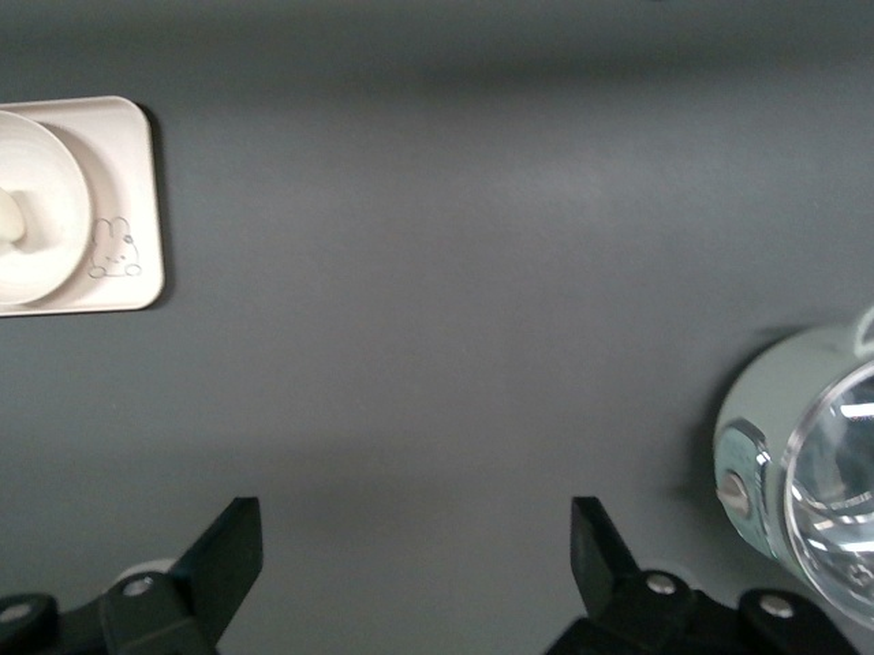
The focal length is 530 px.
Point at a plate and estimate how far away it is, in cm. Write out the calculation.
Pixel: (41, 173)
Edges: (46, 128), (46, 295)
Span in pixels = 295 - 128 = 167 px
True span ~ 17.7 cm
Depth = focal length * true span / span in pixels = 530 * 17.7 / 167 = 56.2 cm
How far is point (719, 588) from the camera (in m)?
0.566
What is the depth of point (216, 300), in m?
0.570
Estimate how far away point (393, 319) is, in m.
0.560
